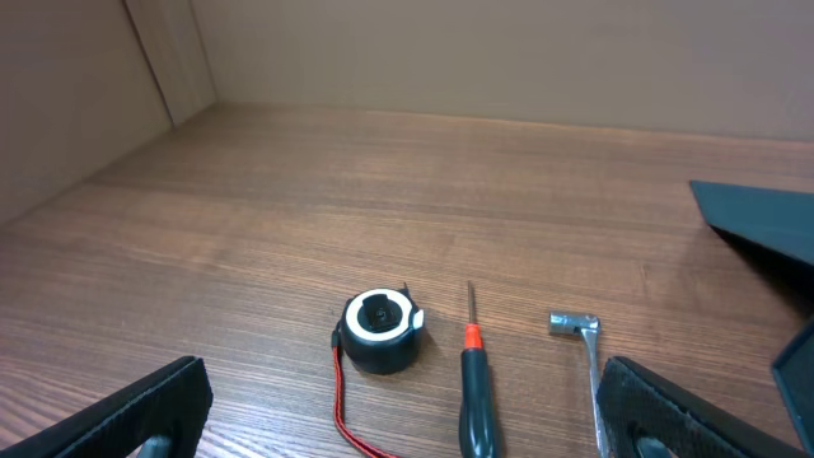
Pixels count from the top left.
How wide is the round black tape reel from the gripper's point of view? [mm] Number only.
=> 52
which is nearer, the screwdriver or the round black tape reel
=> screwdriver
